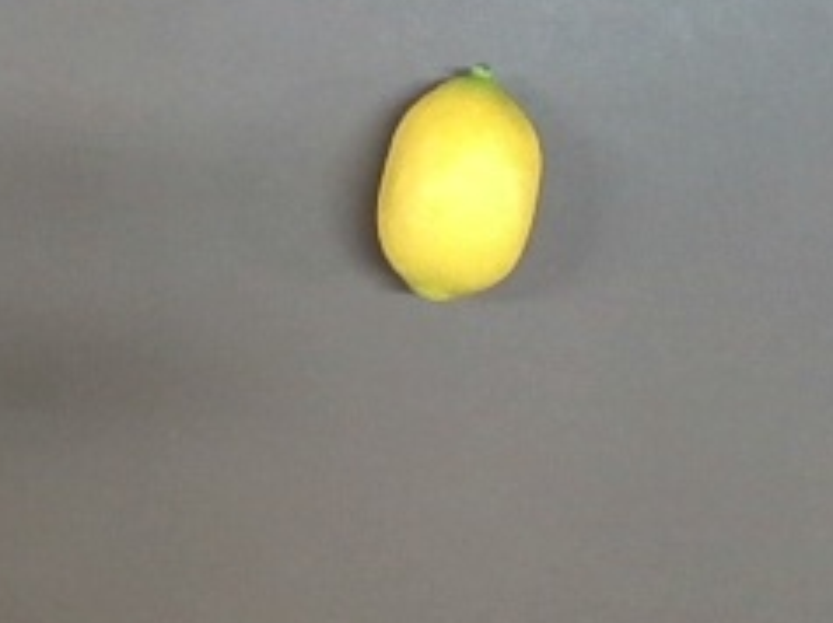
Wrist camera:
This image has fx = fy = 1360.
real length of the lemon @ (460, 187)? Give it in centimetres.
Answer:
close to 9 centimeters
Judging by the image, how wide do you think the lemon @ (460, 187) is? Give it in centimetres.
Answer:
6 centimeters, roughly.
